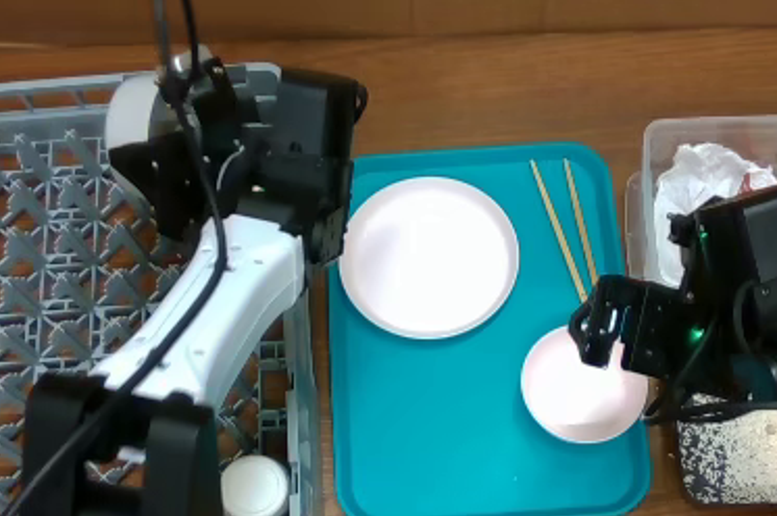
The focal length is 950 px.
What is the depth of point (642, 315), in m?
0.666
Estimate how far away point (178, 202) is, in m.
0.715
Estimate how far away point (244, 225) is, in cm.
61.1
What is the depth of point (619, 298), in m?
0.682
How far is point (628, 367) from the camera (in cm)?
66.7
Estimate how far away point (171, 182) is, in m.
0.707
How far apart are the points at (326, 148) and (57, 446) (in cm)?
30.8
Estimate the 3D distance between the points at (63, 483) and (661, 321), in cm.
40.7
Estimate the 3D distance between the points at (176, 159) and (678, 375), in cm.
41.1
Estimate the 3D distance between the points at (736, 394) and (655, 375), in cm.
7.2
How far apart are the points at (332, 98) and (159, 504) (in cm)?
33.2
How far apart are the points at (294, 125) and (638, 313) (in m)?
0.275
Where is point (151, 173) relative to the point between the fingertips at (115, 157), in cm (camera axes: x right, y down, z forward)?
2.9, 1.4, -0.1
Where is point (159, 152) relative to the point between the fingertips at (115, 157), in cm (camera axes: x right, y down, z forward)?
5.0, 0.7, -4.9
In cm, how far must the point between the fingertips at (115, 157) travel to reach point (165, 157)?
7.8
